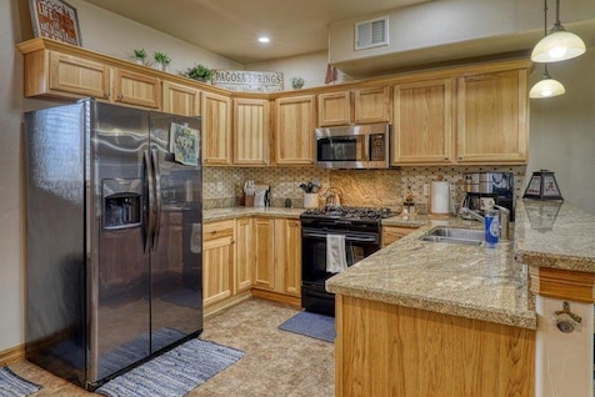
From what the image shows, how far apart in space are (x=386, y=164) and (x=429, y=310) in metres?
2.49

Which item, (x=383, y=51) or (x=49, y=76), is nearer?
(x=49, y=76)

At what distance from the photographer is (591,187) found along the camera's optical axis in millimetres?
3290

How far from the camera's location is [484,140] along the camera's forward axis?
3247mm

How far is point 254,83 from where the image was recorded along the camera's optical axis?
434 centimetres

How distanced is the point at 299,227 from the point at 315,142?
94cm

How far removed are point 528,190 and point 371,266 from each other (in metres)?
2.27

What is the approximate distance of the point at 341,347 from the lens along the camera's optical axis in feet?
4.81

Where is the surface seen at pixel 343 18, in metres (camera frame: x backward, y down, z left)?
(-3.35, -1.69, -0.43)

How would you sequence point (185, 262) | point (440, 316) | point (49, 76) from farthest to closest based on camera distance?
point (185, 262) → point (49, 76) → point (440, 316)

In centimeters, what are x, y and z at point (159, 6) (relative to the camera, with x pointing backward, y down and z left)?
(-311, -168, 120)

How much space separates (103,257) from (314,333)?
181cm

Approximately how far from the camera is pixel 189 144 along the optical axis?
2.99m

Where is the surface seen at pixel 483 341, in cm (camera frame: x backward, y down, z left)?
(-123, 46, -60)

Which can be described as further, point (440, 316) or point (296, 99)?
point (296, 99)

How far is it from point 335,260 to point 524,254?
2.52 metres

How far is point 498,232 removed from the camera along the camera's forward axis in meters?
2.12

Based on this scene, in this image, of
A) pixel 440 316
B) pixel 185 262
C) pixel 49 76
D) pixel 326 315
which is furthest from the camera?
pixel 326 315

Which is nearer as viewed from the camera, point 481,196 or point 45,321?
point 45,321

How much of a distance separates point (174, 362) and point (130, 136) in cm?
166

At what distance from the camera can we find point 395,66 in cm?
368

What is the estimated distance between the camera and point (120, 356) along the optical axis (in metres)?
2.57

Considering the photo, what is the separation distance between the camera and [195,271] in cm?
314
